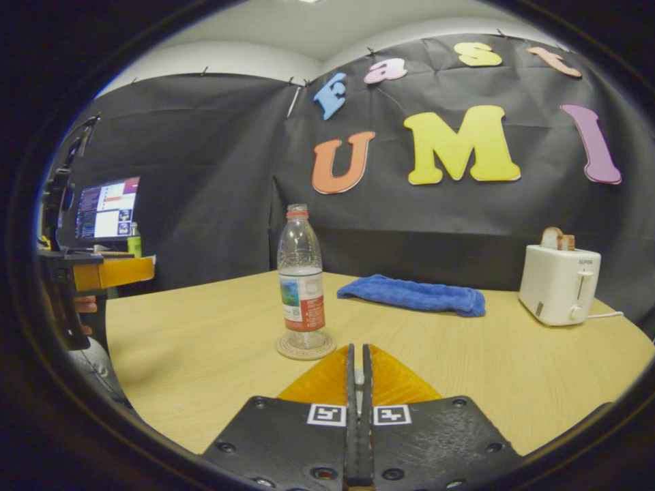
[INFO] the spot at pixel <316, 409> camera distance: 6.4 centimetres.
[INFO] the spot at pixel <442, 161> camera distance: 55.6 centimetres.
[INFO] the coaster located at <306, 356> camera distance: 26.0 centimetres.
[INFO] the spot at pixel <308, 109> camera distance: 104.5 centimetres.
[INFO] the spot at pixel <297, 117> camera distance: 109.3 centimetres.
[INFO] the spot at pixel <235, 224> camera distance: 108.0 centimetres.
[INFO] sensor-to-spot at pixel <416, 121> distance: 60.6 centimetres.
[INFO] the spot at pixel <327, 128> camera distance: 92.6 centimetres.
